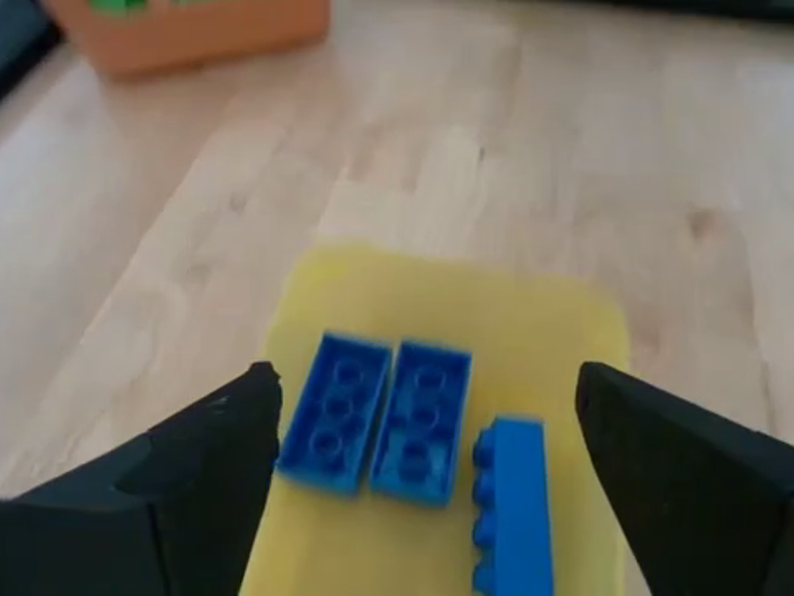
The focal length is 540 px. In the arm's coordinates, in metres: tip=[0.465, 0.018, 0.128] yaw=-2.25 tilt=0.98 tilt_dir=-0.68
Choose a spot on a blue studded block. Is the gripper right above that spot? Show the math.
Blue studded block: at (326, 444)
Spot straight below the gripper: (406, 538)
Gap right in the picture ~ -0.031 m
Gap up in the picture ~ 0.030 m
Picture right, in the arm's axes = (cos(yaw), sin(yaw)) = (cos(-2.25), sin(-2.25)) = (-0.628, -0.778)
Picture up, in the arm's axes = (-sin(yaw), cos(yaw)) = (0.778, -0.628)
Move = gap right * picture right + gap up * picture up = -0.031 * (-0.628, -0.778) + 0.030 * (0.778, -0.628) = (0.043, 0.005) m
Goal = tip + move = (0.465, 0.018) + (0.043, 0.005) = (0.508, 0.023) m
Length of the move = sqrt(0.043**2 + 0.005**2) = 0.043 m
Lined up (within 0.02 m)? 0.043 >= 0.02, so no
